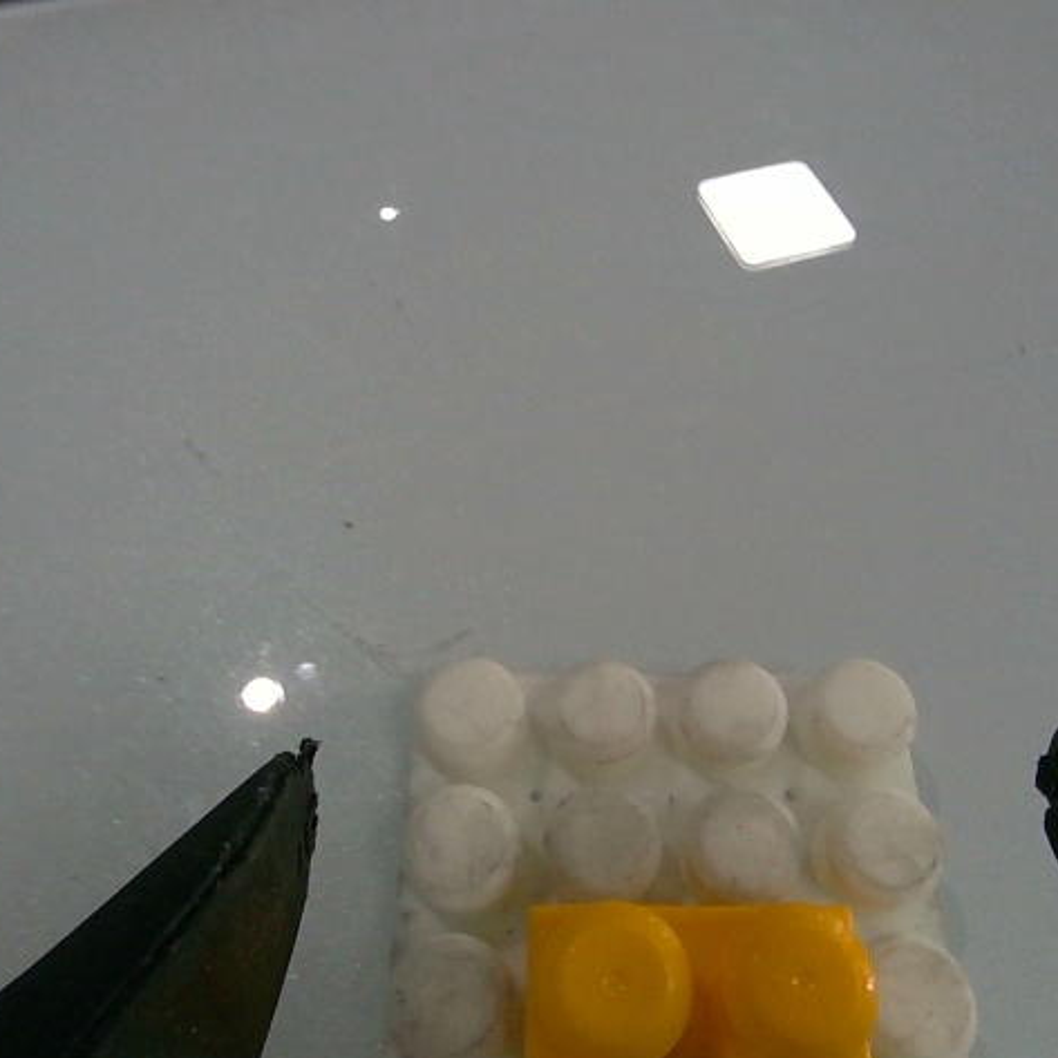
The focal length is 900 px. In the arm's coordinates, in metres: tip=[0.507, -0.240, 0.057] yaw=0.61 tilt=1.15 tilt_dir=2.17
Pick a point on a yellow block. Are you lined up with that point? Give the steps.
Yellow block: pixel (687, 985)
Where the gripper would land, going straight down: (605, 896)
Offset right in the picture ≈ 0.013 m
Offset up in the picture ≈ -0.014 m
Picture right, in the arm's axes = (cos(yaw), sin(yaw)) = (cos(0.61), sin(0.61)) = (0.820, 0.573)
Picture up, in the arm's axes = (-sin(yaw), cos(yaw)) = (-0.573, 0.820)
Move = offset right · picture right + offset up · picture up = 0.013 · (0.820, 0.573) + (-0.014) · (-0.573, 0.820) = (0.019, -0.004) m
New position = tip + move = (0.507, -0.240) + (0.019, -0.004) = (0.526, -0.244) m
Distance to move = √(0.019² + (-0.004)²) = 0.019 m
Lined up (within 0.02 m)? 0.019 < 0.02, so yes
